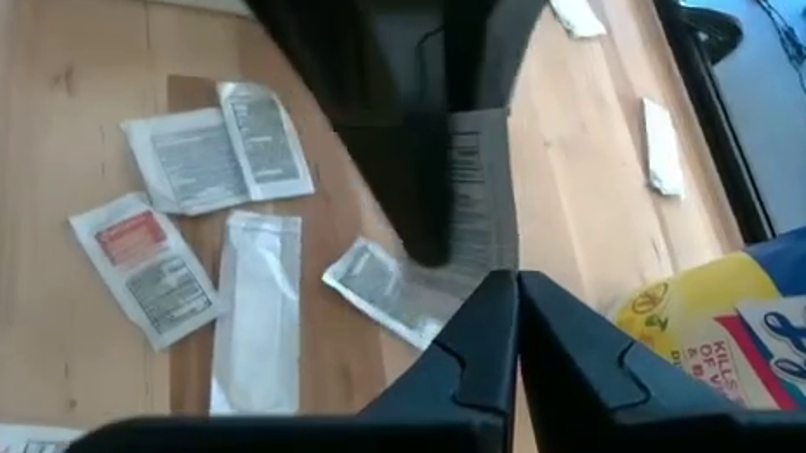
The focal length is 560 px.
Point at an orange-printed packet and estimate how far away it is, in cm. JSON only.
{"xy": [139, 254], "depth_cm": 22.3}
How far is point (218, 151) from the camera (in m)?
0.256
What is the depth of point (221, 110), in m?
0.265
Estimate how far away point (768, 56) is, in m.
2.724
